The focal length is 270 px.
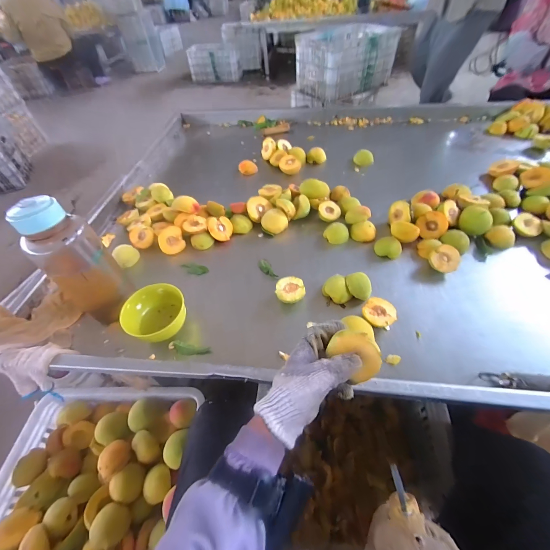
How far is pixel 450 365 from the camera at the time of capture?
1.552 feet

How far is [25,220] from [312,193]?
57.6 centimetres

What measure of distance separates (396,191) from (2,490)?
1.41 metres

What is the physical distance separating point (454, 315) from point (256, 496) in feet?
1.53

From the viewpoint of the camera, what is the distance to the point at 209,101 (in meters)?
2.34

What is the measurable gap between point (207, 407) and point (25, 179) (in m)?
2.02

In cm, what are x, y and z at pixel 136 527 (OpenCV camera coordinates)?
(-24.5, 44.7, 48.1)

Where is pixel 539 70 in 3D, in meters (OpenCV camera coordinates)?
(1.056, -0.816, 1.087)

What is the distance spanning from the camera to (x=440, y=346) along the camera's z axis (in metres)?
0.48

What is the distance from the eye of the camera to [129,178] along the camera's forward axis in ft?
2.74

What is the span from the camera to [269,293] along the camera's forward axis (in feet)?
1.94

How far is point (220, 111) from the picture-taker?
2155mm

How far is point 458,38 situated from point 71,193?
210.1 cm

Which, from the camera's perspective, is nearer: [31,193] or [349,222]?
[349,222]

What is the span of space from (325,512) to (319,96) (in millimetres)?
1821

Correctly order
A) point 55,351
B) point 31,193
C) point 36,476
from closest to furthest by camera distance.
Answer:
1. point 55,351
2. point 36,476
3. point 31,193

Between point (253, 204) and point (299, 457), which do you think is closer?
point (299, 457)

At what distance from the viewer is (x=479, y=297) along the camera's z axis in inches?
21.57

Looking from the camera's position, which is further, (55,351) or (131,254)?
(131,254)

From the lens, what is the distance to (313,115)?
65.04 inches

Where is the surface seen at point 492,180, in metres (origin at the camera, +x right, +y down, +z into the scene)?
(0.604, -0.261, 0.755)

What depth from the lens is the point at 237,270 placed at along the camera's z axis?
0.63m

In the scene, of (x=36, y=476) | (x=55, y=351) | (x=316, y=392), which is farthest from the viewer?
(x=36, y=476)
